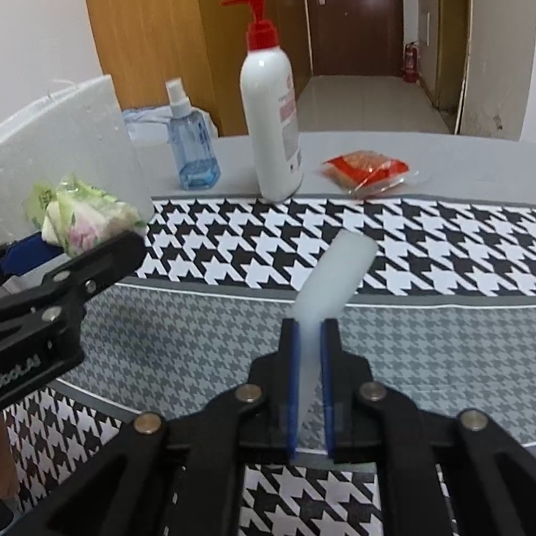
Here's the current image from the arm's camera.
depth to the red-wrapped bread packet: 0.313 m
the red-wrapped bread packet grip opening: 0.072 m
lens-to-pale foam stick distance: 0.132 m
